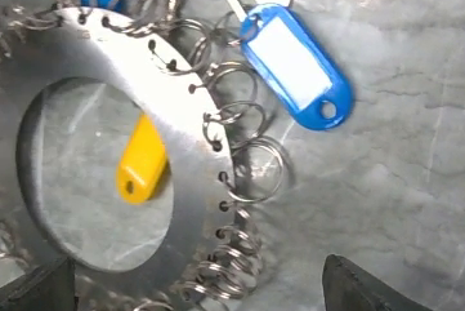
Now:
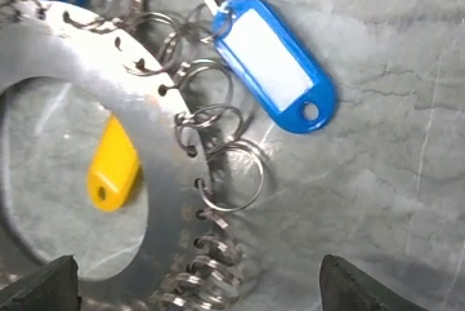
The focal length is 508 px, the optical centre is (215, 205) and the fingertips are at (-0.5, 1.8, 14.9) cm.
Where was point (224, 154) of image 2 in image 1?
[246, 150]
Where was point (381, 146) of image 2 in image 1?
[394, 142]
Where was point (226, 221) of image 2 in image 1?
[247, 211]
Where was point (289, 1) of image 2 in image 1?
[310, 10]
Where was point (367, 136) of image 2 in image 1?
[381, 132]
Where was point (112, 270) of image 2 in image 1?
[135, 262]
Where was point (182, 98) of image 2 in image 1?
[210, 96]
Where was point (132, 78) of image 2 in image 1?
[163, 77]
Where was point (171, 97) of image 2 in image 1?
[200, 95]
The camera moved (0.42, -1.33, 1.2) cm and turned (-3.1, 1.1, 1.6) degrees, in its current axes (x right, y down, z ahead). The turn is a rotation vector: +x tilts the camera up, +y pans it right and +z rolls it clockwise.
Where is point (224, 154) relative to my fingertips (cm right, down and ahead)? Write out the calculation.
In image 1: (246, 150)
Lens distortion: small
With the camera's turn undone = (246, 150) rotated by (3.1, -1.1, -1.6) degrees = (234, 121)
Disparity in y = 121 − 154 = -33 px
Pixels from centre = 121 − 205 = -84 px
Depth = (focal length × move down − pixels from centre × move ahead) / disparity = (508 × (-1.33) − (-84) × 1.2) / (-33) = (-675.64 − (-100.8)) / (-33) = -574.84 / (-33) = 17.4 cm
Right of the camera = (x − centre x) × depth / focal length = (224 − 215) × 17.4 / 508 = 0.3 cm
Down from the camera = (y − centre y) × depth / focal length = (154 − 205) × 17.4 / 508 = -1.7 cm
From the fingertips = (right, down, depth) − fingertips = (0.3, -1.7, 17.4) − (-0.5, 1.8, 14.9) = (0.8, -3.5, 2.5) cm
Between the fingers? no
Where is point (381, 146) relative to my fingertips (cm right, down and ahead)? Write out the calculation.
In image 1: (394, 142)
Lens distortion: small
With the camera's turn undone = (394, 142) rotated by (3.1, -1.1, -1.6) degrees = (382, 110)
Disparity in y = 110 − 146 = -36 px
Pixels from centre = 110 − 205 = -95 px
Depth = (focal length × move down − pixels from centre × move ahead) / disparity = (508 × (-1.33) − (-95) × 1.2) / (-36) = (-675.64 − (-114)) / (-36) = -561.64 / (-36) = 15.6 cm
Right of the camera = (x − centre x) × depth / focal length = (381 − 215) × 15.6 / 508 = 5.1 cm
Down from the camera = (y − centre y) × depth / focal length = (146 − 205) × 15.6 / 508 = -1.8 cm
From the fingertips = (right, down, depth) − fingertips = (5.1, -1.8, 15.6) − (-0.5, 1.8, 14.9) = (5.6, -3.6, 0.7) cm
Between the fingers? no
